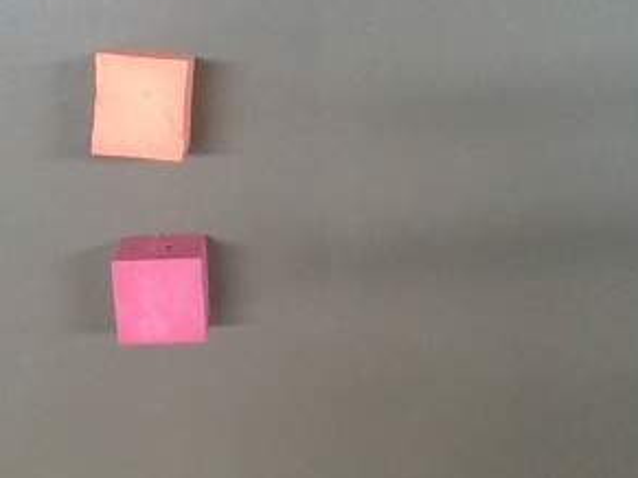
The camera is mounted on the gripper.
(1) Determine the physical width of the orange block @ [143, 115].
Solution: approx. 5.9 cm
